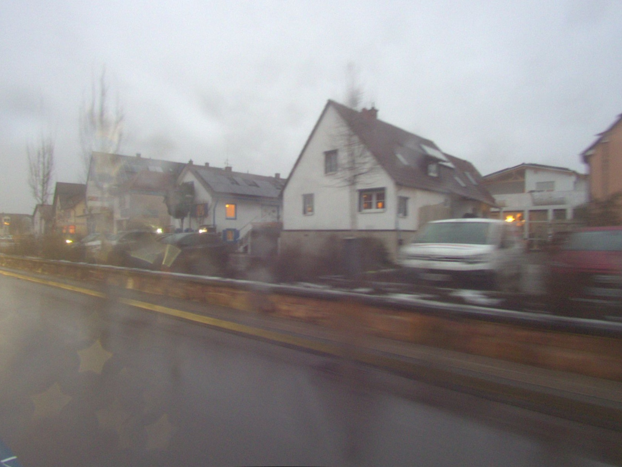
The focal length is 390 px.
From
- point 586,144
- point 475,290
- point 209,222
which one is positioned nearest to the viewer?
point 475,290

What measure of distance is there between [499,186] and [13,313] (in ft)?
161

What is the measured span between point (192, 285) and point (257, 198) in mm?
29568

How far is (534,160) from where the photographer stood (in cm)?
4181

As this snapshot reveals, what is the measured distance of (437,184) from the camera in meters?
24.9

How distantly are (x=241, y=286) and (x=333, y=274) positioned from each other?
5.35ft

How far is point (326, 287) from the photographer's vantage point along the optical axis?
6.45 m

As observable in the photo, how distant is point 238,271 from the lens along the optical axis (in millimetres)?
7977

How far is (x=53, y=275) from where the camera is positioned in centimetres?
1226

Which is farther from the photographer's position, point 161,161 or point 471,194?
point 161,161

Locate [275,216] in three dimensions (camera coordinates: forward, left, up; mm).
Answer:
(38998, 3687, 1666)

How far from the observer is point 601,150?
57.1ft

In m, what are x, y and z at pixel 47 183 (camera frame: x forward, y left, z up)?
(16.14, 11.50, 2.13)

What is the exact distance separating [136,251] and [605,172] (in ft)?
61.8

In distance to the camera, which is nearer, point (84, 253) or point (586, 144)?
point (84, 253)

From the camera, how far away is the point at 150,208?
147 ft

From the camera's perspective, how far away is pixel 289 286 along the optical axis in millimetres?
6425

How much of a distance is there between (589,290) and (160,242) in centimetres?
936

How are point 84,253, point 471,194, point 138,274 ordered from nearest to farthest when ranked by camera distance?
point 138,274 → point 84,253 → point 471,194

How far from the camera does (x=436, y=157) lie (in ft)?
81.6

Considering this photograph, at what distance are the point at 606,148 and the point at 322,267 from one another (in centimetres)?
1627

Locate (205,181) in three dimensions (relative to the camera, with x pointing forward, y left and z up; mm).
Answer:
(34488, 9569, 4614)

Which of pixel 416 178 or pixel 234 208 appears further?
pixel 234 208
